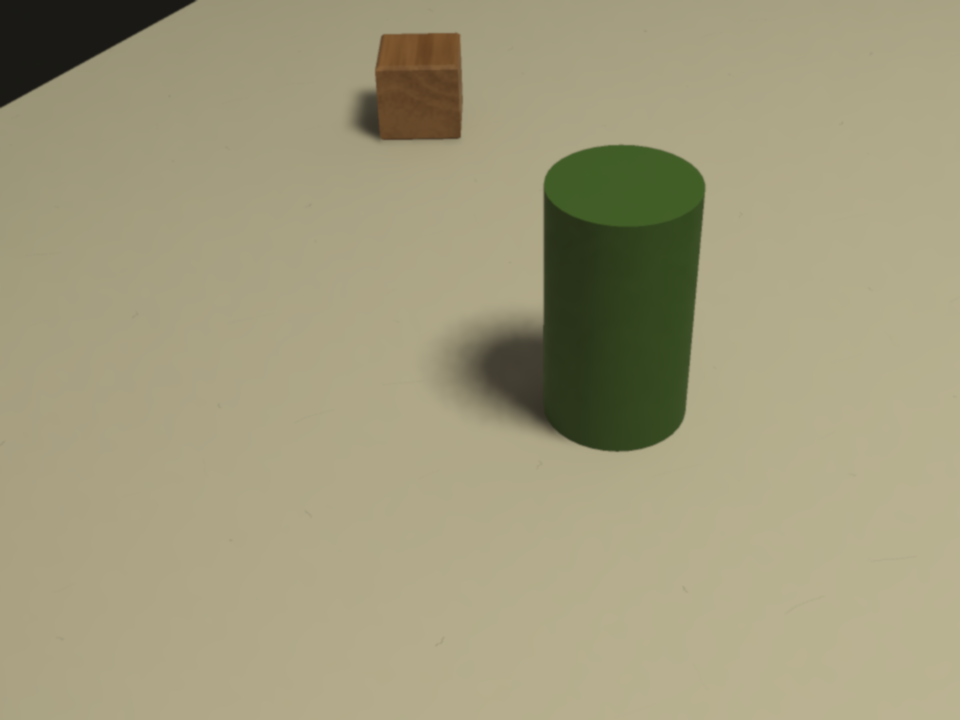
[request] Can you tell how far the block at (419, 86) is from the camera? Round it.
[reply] 56 centimeters.
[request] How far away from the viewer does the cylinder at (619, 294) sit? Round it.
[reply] 38 centimeters.
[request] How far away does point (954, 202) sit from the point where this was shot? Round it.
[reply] 52 centimeters.
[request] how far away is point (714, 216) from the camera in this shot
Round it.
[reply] 52 centimeters.
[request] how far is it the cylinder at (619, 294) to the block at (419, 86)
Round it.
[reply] 22 centimeters.
